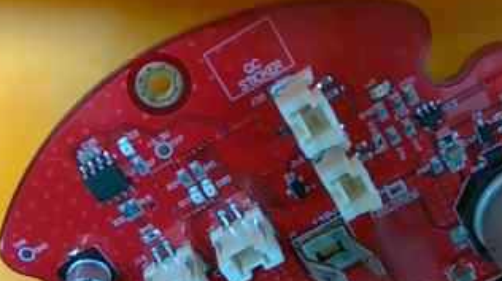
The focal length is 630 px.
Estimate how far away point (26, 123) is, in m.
0.091
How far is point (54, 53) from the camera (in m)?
0.087
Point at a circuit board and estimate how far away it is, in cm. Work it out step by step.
Position in the image: (124, 177)
Edge pixels: (1, 252), (471, 239)
Span in the image = sqrt((471 - 1)**2 + (252 - 239)**2) = 470 px
Physical span ~ 7.0 cm
Depth = focal length * physical span / span in the image = 630 * 7.0 / 470 = 9.4 cm
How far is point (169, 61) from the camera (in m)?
0.081
